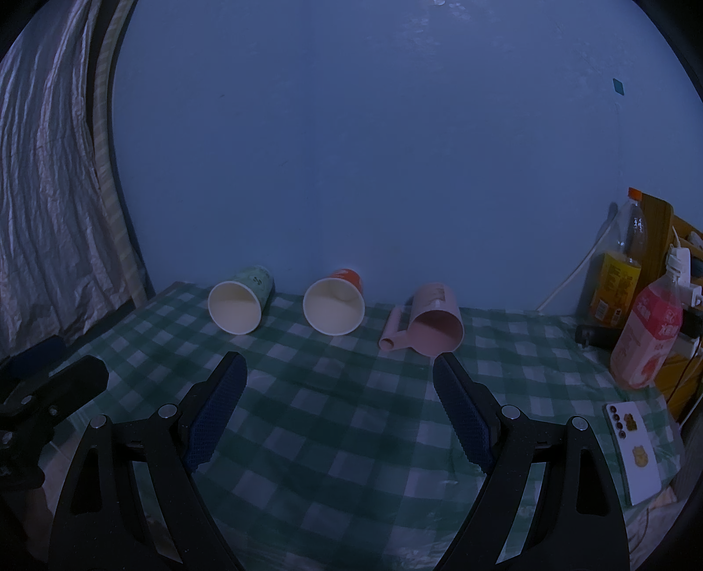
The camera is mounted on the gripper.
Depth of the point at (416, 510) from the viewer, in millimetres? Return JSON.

{"value_mm": 159}

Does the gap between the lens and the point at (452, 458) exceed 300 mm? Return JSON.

{"value": false}

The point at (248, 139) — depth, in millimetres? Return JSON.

{"value_mm": 400}

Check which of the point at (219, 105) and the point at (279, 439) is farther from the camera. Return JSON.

{"value": "point at (219, 105)"}

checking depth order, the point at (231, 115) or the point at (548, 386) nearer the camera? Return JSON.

{"value": "point at (548, 386)"}

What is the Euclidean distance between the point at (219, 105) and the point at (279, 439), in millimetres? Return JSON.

{"value_mm": 526}

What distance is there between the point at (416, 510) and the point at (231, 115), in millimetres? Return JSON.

{"value_mm": 592}

